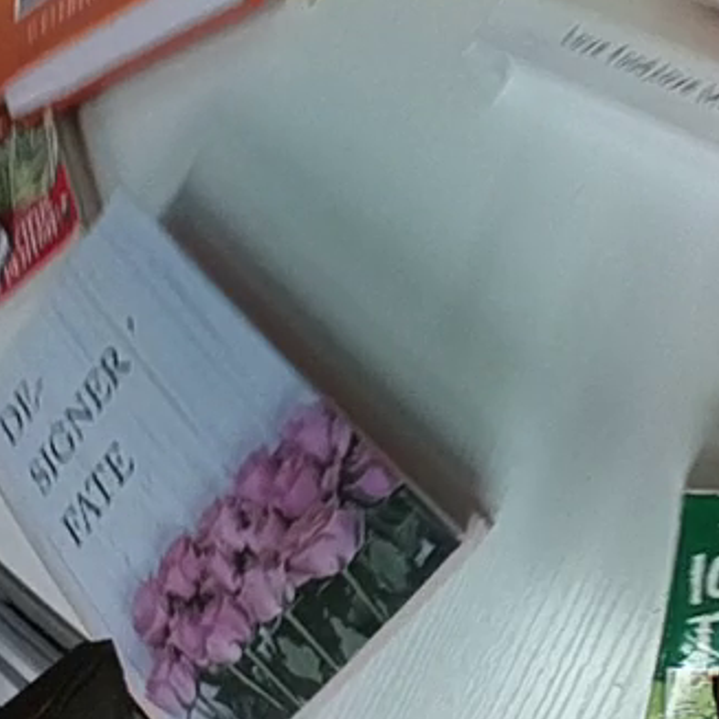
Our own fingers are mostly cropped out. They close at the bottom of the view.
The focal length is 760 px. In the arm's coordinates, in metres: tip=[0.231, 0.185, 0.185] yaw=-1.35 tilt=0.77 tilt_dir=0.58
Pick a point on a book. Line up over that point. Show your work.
Book: pixel (220, 526)
Where the gripper would land: (592, 563)
Offset right in the picture ≈ -0.134 m
Offset up in the picture ≈ 0.016 m
Picture right, in the arm's axes = (cos(yaw), sin(yaw)) = (cos(-1.35), sin(-1.35)) = (0.219, -0.976)
Picture up, in the arm's axes = (-sin(yaw), cos(yaw)) = (0.976, 0.219)
Move = offset right * picture right + offset up * picture up = -0.134 * (0.219, -0.976) + 0.016 * (0.976, 0.219) = (-0.014, 0.134) m
New position = tip + move = (0.231, 0.185) + (-0.014, 0.134) = (0.217, 0.319) m
Length of the move = sqrt((-0.014)^2 + 0.134^2) = 0.135 m
Already lined up (within 0.02 m)? 0.135 >= 0.02, so no
